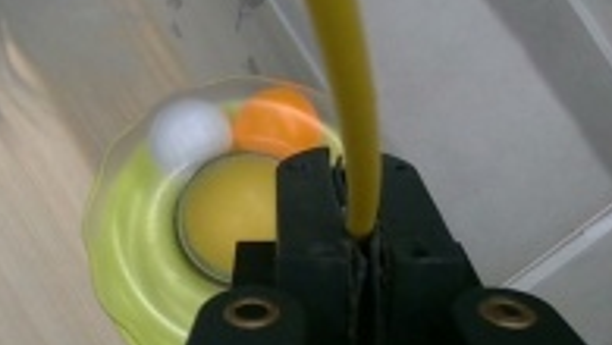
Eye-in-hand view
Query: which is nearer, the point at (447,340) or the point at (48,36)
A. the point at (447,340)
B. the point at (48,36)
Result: A
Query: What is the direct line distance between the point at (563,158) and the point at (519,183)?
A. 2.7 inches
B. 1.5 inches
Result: B
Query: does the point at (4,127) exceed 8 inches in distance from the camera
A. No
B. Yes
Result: B
